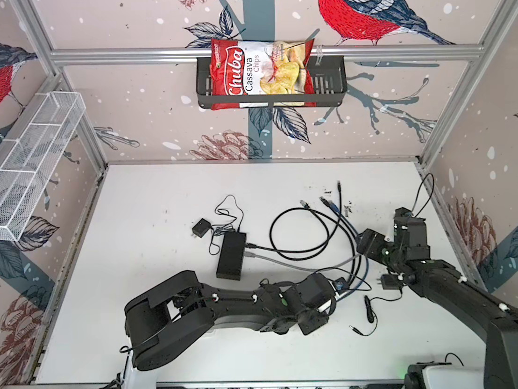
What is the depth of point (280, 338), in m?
0.85
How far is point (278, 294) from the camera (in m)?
0.66
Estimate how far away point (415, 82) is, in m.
1.06
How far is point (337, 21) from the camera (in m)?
0.93
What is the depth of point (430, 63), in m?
1.01
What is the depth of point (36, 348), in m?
0.88
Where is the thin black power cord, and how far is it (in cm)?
(235, 220), 106.8 cm
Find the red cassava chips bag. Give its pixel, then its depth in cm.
(238, 67), 90.6 cm
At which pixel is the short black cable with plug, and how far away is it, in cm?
(371, 315), 86.4 cm
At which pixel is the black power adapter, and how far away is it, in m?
(201, 227), 1.040 m
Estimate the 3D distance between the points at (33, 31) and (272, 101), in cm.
65.3
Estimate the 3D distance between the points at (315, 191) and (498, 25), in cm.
66.9
